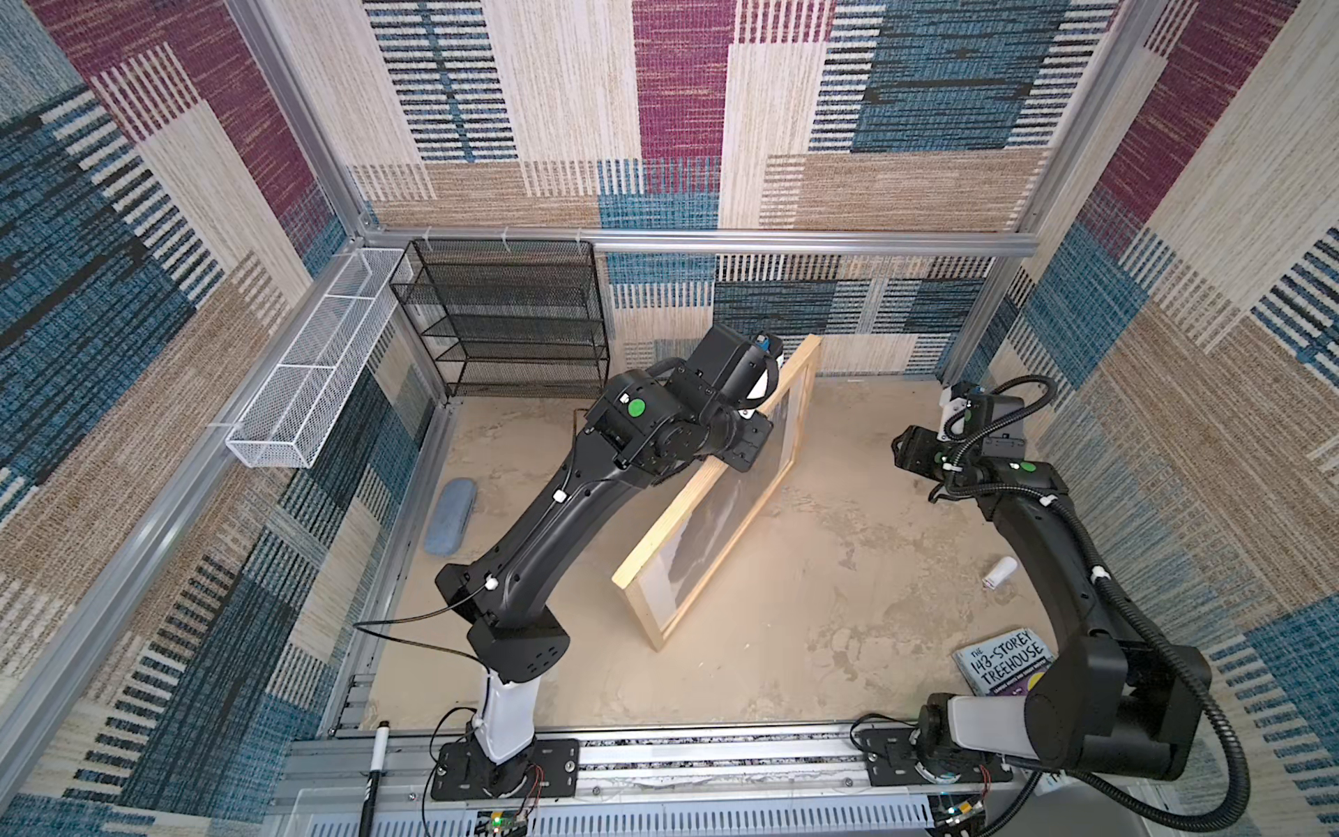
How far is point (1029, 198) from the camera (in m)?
0.940
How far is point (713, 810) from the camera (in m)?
0.720
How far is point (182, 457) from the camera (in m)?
0.608
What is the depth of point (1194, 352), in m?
0.673
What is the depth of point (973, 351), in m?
1.179
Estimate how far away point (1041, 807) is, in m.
0.711
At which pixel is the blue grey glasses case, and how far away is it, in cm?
(451, 514), 98.3 cm
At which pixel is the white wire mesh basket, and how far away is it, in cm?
(288, 417), 72.0 cm
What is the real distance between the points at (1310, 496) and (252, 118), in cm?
135.1
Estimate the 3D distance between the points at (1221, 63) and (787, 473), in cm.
77.2
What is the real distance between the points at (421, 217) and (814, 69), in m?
0.694
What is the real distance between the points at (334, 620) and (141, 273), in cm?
56.5
